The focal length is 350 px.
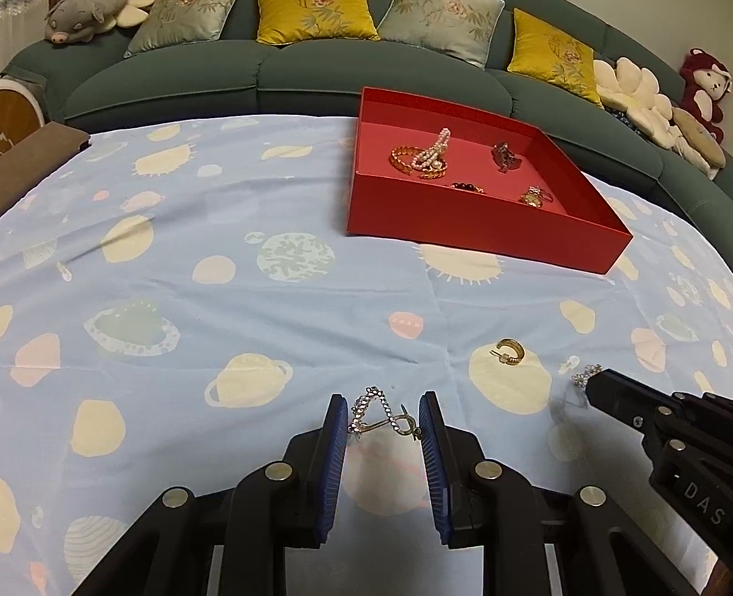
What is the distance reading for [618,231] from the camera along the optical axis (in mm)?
228

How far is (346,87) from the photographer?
0.773m

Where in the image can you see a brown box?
[20, 173]

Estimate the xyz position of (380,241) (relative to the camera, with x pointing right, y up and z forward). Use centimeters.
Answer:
(1.0, 4.1, 24.6)

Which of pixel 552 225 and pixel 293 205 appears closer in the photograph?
pixel 552 225

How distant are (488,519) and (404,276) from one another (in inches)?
6.87

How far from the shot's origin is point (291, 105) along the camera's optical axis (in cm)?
80.2

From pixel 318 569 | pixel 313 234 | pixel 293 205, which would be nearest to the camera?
pixel 318 569

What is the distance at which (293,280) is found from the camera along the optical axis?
21.1cm

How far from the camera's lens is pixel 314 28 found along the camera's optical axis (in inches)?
35.44

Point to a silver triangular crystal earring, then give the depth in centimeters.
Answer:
(381,417), 16.0 centimeters

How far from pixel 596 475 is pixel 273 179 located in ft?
1.051

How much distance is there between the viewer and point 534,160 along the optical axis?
1.304ft

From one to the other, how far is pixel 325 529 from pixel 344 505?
7.0 centimetres

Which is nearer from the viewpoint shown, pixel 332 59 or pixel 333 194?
pixel 333 194

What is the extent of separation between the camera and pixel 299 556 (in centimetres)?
11.2

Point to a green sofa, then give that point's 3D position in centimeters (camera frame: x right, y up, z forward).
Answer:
[272, 67], at (-25.6, 61.4, 75.2)

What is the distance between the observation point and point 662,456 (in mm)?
74

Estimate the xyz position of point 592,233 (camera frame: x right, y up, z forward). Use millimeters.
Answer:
(179, 54, 232)

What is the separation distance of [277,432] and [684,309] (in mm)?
412
